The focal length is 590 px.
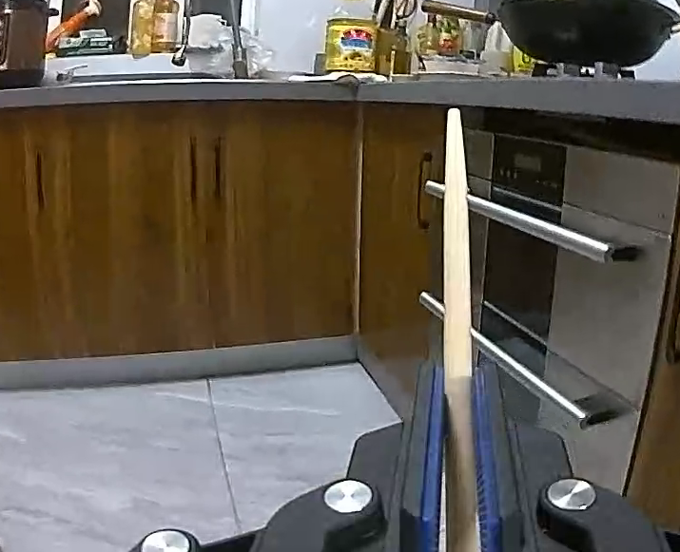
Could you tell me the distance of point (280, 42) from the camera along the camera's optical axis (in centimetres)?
187.3

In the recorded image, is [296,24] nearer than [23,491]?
No

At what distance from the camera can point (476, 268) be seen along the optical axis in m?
0.956

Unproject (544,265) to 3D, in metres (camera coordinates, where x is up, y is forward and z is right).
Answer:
(0.013, 0.766, 0.278)

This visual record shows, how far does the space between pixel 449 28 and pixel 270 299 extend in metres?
0.966

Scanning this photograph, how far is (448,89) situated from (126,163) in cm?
81.3

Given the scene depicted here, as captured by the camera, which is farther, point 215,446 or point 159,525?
point 215,446

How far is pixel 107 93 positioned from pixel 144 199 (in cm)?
27.2

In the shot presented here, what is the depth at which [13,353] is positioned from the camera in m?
1.397

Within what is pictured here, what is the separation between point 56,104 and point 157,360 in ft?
2.305

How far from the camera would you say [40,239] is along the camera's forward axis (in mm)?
1336

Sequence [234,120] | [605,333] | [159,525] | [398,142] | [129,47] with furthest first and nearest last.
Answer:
[129,47] → [234,120] → [398,142] → [159,525] → [605,333]

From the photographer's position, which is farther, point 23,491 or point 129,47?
point 129,47

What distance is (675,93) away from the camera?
47.1cm

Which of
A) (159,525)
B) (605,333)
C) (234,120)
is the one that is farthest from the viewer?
(234,120)

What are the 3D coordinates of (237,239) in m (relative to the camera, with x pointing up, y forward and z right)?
(0.089, 1.484, -0.264)

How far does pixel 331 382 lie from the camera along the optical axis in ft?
5.155

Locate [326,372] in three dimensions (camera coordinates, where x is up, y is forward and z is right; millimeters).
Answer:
(-269, 1621, -41)

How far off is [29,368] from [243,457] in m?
0.667

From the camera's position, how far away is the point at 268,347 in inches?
62.75

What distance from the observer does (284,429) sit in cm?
135.3

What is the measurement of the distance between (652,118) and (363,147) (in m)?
1.003

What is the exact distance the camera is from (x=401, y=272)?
4.209ft
